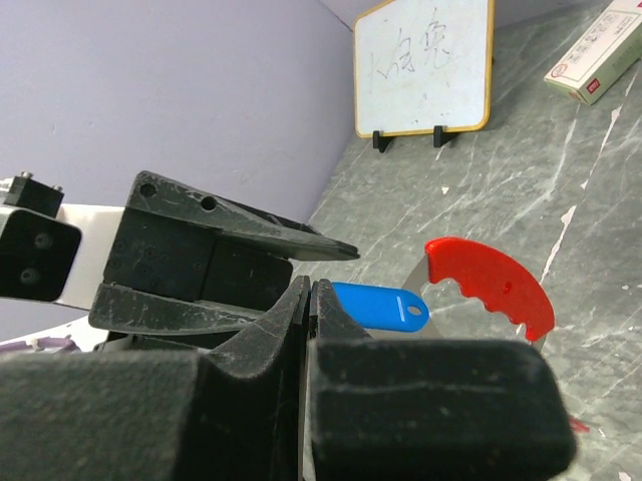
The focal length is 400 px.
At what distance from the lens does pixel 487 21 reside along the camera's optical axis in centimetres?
47.9

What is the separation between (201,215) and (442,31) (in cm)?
49.7

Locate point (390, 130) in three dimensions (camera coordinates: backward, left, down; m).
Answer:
(-0.666, -0.105, -0.181)

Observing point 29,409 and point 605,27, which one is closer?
point 29,409

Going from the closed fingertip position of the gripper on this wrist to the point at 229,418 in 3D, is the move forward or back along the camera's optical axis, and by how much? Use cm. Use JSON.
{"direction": "back", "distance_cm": 11.4}

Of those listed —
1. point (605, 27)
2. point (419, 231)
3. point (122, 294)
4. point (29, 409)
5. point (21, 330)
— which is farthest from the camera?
point (21, 330)

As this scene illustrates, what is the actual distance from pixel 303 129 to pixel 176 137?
25.0cm

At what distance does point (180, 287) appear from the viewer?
190mm

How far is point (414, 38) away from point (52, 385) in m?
0.65

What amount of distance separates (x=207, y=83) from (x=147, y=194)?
1.913 feet

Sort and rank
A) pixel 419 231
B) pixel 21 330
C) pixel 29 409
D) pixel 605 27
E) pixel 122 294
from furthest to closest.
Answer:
pixel 21 330
pixel 419 231
pixel 605 27
pixel 122 294
pixel 29 409

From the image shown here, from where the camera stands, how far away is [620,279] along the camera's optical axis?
0.34 meters

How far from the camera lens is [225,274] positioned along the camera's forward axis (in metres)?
0.20

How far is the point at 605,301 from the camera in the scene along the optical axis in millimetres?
337

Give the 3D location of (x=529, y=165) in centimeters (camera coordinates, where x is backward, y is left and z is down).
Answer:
(-45.9, -23.5, -8.4)

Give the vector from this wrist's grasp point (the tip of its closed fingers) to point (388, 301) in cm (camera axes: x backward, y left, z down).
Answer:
(-1.4, -2.8, 0.9)

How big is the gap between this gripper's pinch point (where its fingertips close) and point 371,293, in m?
0.03

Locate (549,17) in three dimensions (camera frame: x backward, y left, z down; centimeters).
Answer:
(-54.0, -30.6, -30.6)

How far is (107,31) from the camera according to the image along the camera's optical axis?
0.61 metres

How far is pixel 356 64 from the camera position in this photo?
0.72m

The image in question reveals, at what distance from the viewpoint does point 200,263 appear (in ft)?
0.64

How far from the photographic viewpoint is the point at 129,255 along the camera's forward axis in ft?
0.61

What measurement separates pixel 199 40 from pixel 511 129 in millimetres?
533

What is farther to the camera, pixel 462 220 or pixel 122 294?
pixel 462 220

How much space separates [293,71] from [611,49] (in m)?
0.54

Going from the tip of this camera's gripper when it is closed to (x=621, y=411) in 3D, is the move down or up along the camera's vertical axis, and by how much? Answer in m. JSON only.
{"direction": "down", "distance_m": 0.116}
